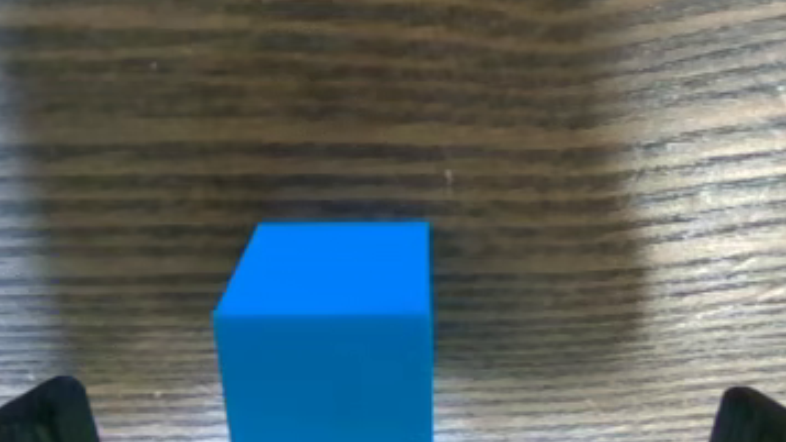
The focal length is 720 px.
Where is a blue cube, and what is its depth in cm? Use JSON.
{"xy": [331, 348], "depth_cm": 8.4}
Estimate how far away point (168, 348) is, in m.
0.116
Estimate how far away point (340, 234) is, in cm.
10.4
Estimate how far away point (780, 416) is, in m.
0.087
